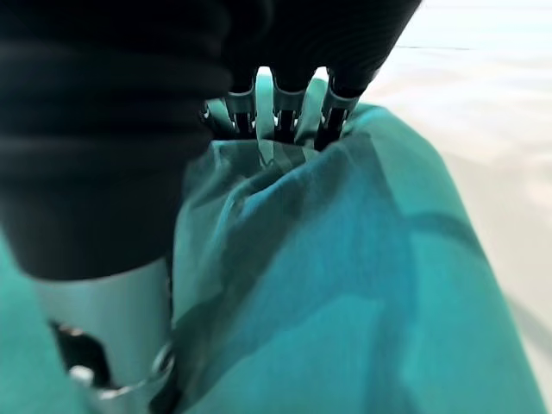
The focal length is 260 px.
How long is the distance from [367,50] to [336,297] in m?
0.078

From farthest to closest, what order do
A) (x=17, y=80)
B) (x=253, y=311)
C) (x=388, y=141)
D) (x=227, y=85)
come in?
(x=388, y=141) → (x=253, y=311) → (x=227, y=85) → (x=17, y=80)

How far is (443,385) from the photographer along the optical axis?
0.246 ft

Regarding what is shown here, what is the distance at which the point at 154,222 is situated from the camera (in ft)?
0.173

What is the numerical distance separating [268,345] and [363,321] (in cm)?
3.2

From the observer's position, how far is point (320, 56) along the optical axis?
0.078 m

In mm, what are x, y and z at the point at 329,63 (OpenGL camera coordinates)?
(19, 48, -82)

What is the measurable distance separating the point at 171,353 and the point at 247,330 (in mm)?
24

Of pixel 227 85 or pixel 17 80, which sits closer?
pixel 17 80

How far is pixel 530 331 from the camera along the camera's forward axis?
84mm

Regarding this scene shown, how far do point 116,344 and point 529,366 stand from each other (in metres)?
0.112

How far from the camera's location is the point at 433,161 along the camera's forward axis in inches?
5.27

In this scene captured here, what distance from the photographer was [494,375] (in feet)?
0.245

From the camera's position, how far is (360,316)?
86mm

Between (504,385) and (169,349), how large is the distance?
0.310 feet

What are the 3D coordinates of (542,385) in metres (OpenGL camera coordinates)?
(0.078, -0.049, -0.071)

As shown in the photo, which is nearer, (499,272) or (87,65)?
(87,65)

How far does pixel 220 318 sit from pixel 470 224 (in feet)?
0.355

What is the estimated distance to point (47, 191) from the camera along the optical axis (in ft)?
0.143

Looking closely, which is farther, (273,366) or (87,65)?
(273,366)

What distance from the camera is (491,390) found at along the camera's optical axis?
0.237 ft

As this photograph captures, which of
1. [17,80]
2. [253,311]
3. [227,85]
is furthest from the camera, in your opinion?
[253,311]

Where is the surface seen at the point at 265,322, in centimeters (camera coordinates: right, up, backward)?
(-0.2, -3.5, -8.4)
